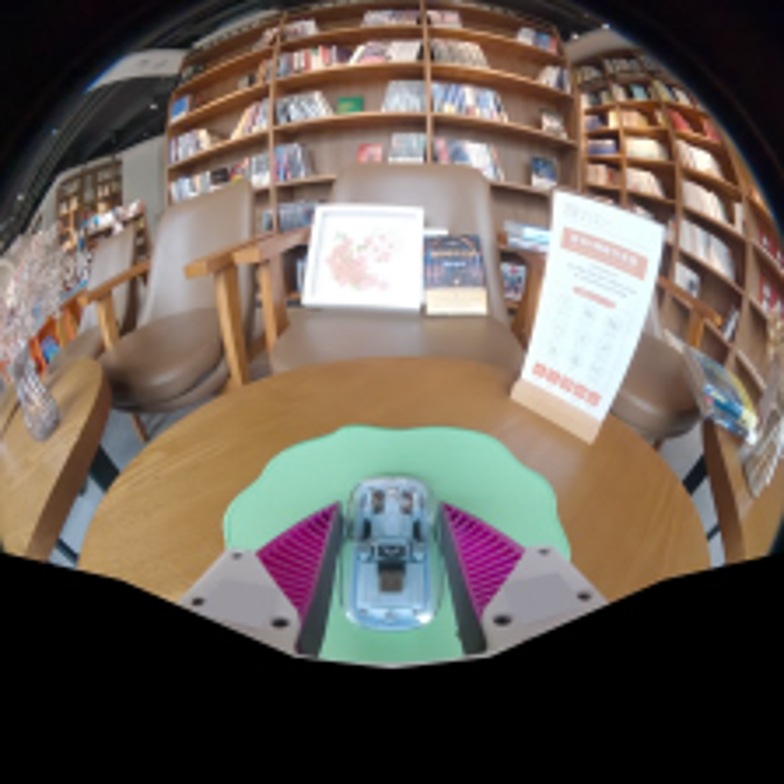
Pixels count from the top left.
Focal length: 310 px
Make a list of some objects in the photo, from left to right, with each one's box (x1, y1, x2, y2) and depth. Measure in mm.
- brown leather chair: [102, 182, 256, 413]; 580 mm
- green placemat: [224, 427, 570, 665]; 237 mm
- brown leather chair: [270, 164, 522, 371]; 742 mm
- white picture frame: [301, 203, 424, 312]; 740 mm
- magazine: [424, 234, 486, 315]; 721 mm
- white sign board: [511, 192, 665, 441]; 196 mm
- dark blue book: [532, 158, 556, 189]; 1293 mm

